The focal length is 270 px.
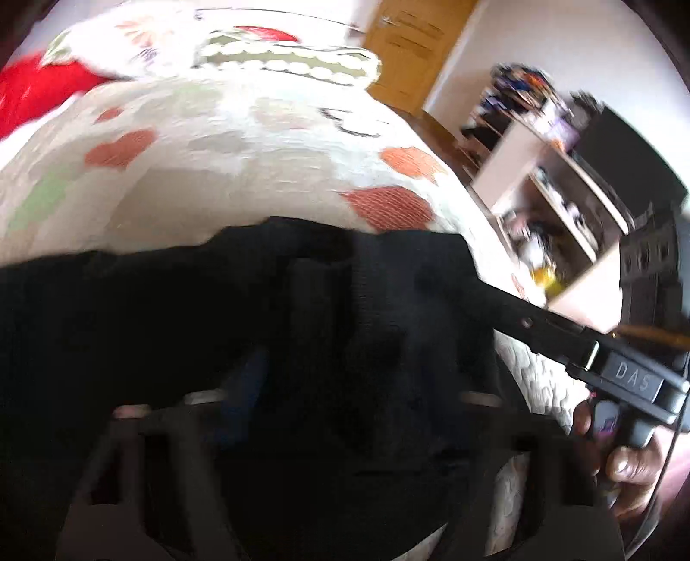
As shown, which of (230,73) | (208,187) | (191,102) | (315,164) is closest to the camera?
(208,187)

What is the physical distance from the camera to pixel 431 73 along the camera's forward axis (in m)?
2.124

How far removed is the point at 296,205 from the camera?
200 millimetres

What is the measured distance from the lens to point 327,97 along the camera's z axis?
1.292 ft

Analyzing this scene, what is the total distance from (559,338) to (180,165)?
0.950 feet

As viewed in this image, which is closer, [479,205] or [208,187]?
[208,187]

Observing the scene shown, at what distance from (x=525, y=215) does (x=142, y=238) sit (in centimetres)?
167.8

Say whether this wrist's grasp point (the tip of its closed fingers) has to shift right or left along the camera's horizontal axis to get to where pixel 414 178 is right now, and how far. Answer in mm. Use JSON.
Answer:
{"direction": "right", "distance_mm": 82}

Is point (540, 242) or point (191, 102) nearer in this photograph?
point (191, 102)

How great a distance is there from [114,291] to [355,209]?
7.27 inches

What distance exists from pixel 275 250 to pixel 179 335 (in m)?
0.064

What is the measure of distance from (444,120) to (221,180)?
9.567 ft

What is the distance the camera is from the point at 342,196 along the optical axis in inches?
8.73

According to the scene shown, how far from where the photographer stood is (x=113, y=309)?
89 mm

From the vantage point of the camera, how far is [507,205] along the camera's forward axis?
1.299m

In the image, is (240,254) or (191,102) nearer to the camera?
(240,254)

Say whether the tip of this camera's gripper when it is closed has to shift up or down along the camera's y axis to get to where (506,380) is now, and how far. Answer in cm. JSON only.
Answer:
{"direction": "down", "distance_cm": 3.7}

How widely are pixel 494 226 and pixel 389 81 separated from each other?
2.025 metres

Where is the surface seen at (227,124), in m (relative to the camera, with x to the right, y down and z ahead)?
(-0.134, -0.187, 0.254)

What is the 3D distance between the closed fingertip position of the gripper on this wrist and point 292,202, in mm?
127

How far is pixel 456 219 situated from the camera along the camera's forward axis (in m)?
0.266

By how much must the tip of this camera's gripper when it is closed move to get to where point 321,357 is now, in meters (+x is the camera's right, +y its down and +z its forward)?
(-0.008, -0.002, -0.018)

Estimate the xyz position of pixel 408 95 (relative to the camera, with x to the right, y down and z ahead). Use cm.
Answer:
(74.5, -207.6, 236.1)

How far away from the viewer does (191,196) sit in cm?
17.5

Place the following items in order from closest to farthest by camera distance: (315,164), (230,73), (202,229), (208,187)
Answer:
1. (202,229)
2. (208,187)
3. (315,164)
4. (230,73)

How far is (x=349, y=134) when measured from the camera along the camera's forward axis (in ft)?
1.002

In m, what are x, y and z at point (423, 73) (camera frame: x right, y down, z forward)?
(0.892, -2.271, 2.126)
